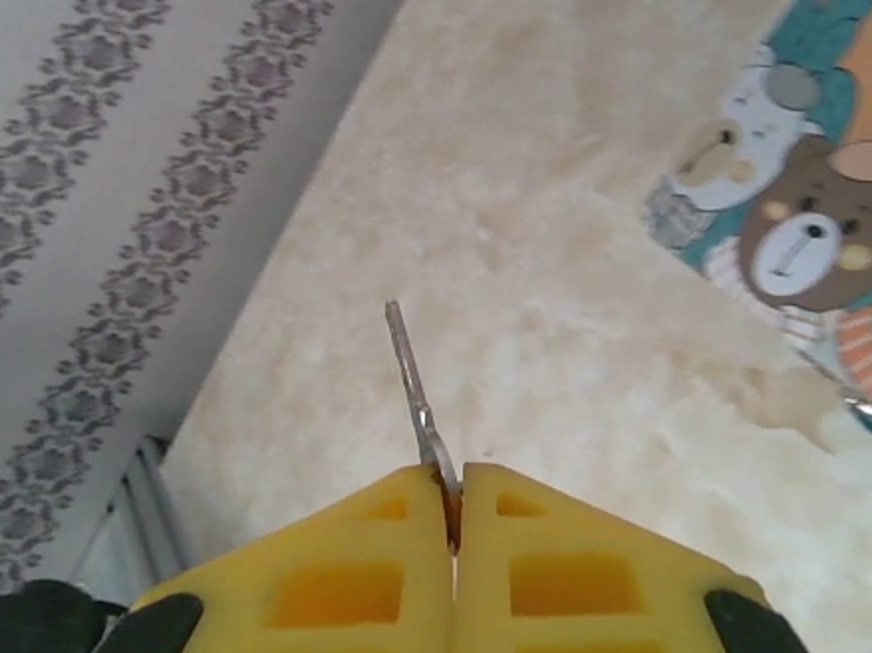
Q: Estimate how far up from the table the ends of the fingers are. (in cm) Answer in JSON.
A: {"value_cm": 20.1}
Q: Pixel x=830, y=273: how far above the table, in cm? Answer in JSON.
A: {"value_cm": 7.3}
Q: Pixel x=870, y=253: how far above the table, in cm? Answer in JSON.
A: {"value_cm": 7.3}
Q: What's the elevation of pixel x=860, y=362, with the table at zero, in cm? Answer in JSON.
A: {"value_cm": 7.4}
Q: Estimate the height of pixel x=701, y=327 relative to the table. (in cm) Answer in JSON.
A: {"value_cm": 0.0}
